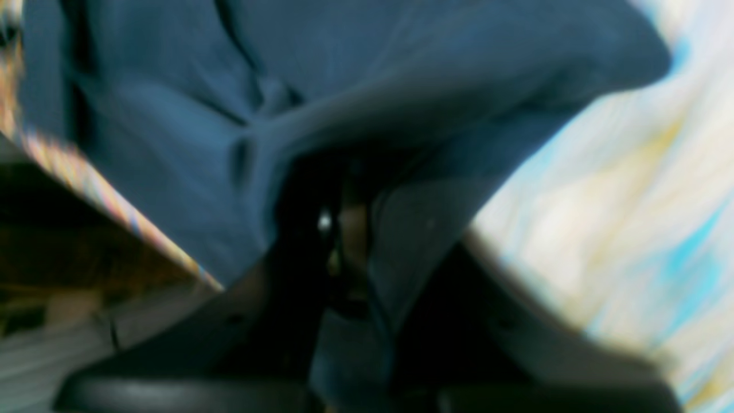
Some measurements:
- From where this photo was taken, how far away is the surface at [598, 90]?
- 8.9 cm or so.
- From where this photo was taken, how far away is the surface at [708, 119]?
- 8.5 cm or so.
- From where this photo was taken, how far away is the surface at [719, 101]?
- 8.4 cm or so.
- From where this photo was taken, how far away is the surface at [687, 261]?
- 9.1 cm or so.
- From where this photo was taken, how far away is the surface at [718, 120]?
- 8.5 cm or so.
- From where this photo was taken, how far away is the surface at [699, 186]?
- 8.8 cm or so.
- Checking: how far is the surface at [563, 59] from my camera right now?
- Estimated at 8.6 cm.
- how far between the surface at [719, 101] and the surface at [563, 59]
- Estimated: 4.4 cm.
